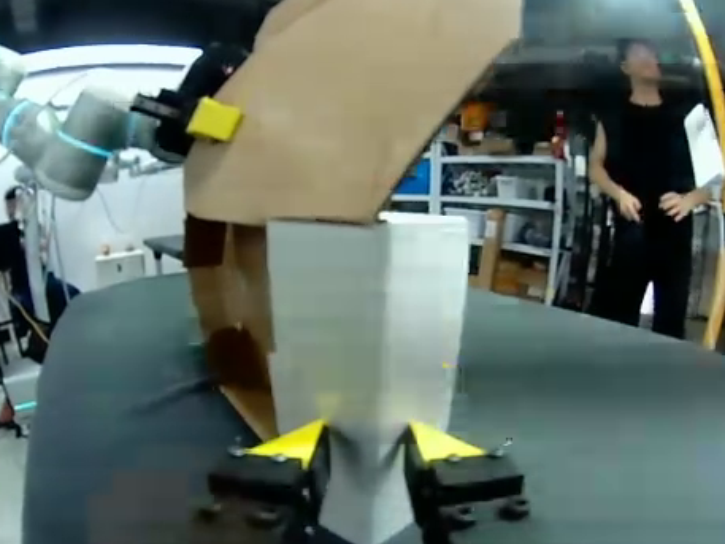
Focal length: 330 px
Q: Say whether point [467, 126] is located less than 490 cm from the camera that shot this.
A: Yes
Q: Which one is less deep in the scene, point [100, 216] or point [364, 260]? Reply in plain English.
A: Point [364, 260] sits closer.
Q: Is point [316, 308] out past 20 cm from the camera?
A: No
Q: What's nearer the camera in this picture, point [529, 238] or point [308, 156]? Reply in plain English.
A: Closer: point [308, 156]
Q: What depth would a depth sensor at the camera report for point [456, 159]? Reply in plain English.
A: The camera is 274 cm from point [456, 159].
